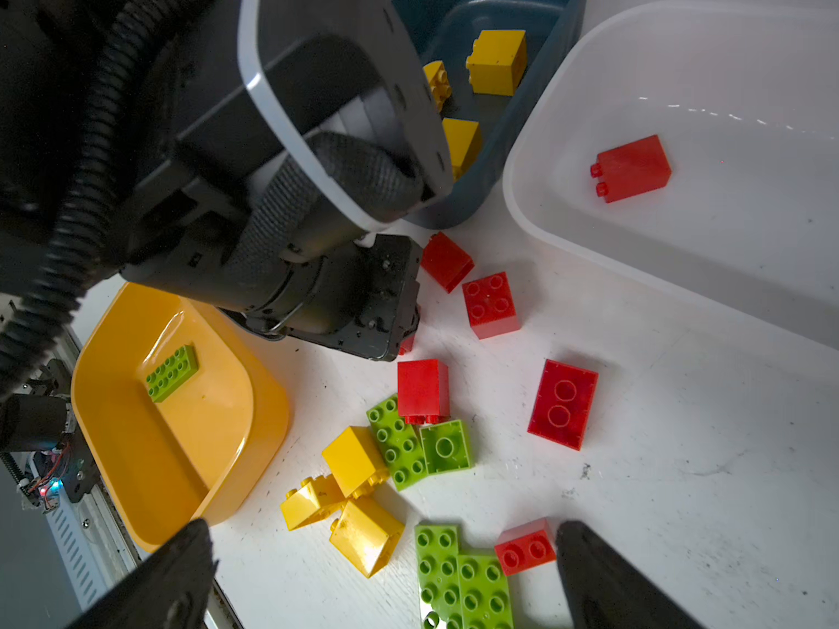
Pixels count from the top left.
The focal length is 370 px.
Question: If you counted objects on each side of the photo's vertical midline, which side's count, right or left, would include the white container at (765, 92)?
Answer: Right.

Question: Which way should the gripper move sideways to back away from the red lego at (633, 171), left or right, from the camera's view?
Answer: Left.

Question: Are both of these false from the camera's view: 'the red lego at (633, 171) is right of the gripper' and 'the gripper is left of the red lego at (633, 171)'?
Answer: No.

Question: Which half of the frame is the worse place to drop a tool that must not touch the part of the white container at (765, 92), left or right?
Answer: Right.

